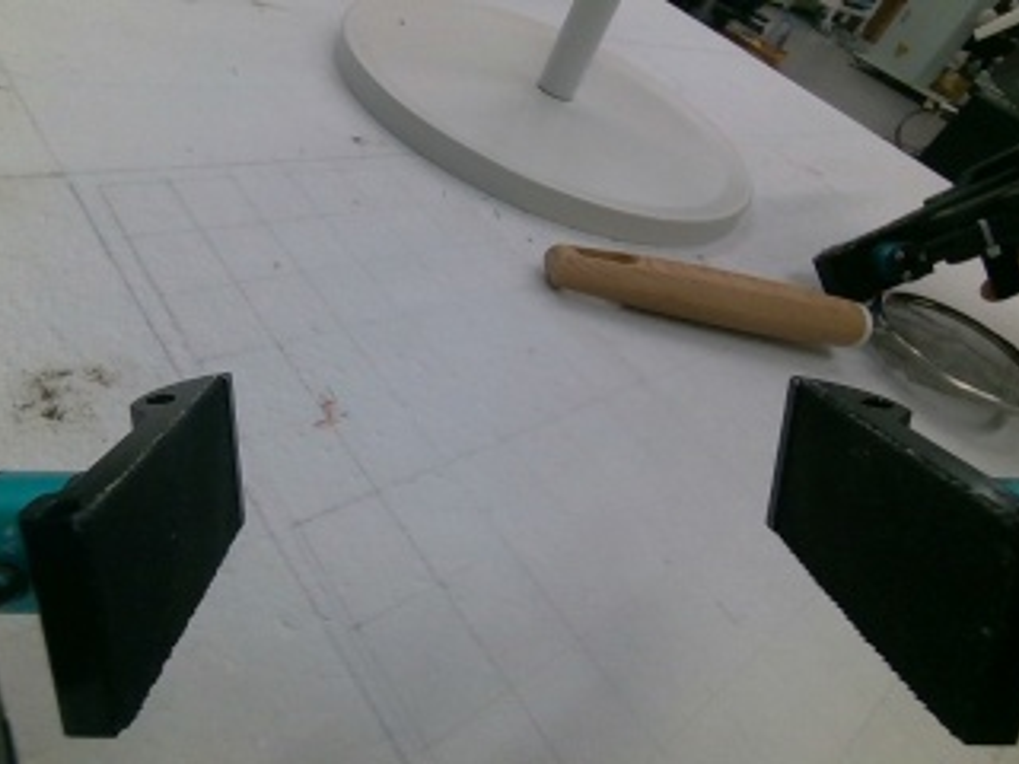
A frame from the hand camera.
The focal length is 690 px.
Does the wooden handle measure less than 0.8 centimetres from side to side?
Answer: No
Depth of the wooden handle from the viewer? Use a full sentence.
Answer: The depth at the wooden handle is 23.1 centimetres.
